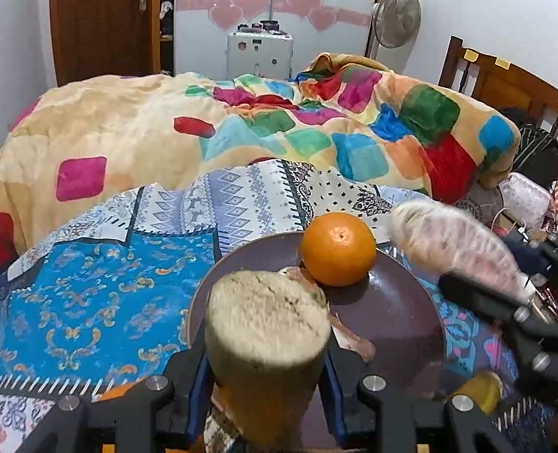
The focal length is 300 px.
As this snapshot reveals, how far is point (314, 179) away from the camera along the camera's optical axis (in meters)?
0.447

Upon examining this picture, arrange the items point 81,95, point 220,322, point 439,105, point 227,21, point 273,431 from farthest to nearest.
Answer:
point 227,21
point 439,105
point 81,95
point 273,431
point 220,322

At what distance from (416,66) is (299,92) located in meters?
1.182

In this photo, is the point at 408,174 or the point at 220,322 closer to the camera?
the point at 220,322

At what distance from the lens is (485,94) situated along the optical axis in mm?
1151

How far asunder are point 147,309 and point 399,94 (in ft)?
2.510

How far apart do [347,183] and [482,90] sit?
4.428ft

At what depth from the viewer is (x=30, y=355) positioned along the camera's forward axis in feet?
0.547

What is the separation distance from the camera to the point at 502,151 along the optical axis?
0.531m

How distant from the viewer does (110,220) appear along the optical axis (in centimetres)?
34.9

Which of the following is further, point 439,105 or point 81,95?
point 439,105

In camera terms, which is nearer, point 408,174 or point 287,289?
point 287,289

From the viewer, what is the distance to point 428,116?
25.09 inches

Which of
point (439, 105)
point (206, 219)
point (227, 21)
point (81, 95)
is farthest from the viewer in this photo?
point (227, 21)

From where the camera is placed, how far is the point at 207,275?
23.4 cm

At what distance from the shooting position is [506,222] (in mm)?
766

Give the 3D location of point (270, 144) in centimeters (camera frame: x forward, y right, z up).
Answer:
(53.5, -1.4, 15.0)

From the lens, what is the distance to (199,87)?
0.766 metres

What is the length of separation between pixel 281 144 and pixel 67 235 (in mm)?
392

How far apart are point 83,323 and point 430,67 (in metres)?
1.996

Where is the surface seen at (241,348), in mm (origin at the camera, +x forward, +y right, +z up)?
(66, -9, -29)

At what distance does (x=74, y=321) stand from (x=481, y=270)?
293mm

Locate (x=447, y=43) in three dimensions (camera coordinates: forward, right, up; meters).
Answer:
(1.305, 0.978, 1.083)
